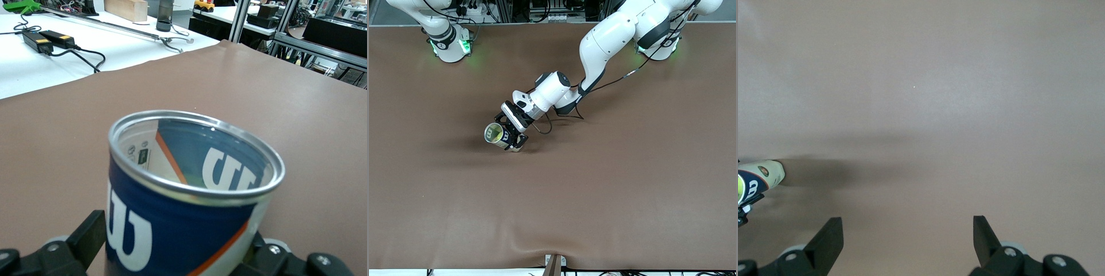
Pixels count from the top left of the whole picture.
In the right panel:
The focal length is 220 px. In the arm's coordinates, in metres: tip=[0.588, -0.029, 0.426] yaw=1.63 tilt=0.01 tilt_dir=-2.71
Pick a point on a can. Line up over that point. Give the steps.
Can: at (755, 183)
Going straight down, the gripper lands at: (918, 144)
Gap right in the picture ≈ -0.329 m
Gap up in the picture ≈ -0.055 m
Picture right, in the arm's axes = (cos(yaw), sin(yaw)) = (cos(1.63), sin(1.63)) = (-0.059, 0.998)
Picture up, in the arm's axes = (-sin(yaw), cos(yaw)) = (-0.998, -0.059)
Move = gap right × picture right + gap up × picture up = -0.329 × (-0.059, 0.998) + (-0.055) × (-0.998, -0.059) = (0.074, -0.325) m
Goal = tip + move = (0.588, -0.029) + (0.074, -0.325) = (0.662, -0.354) m
Length of the move = √(0.074² + (-0.325)²) = 0.333 m
Lined up before the move (within 0.02 m)? 0.333 ≥ 0.02, so no
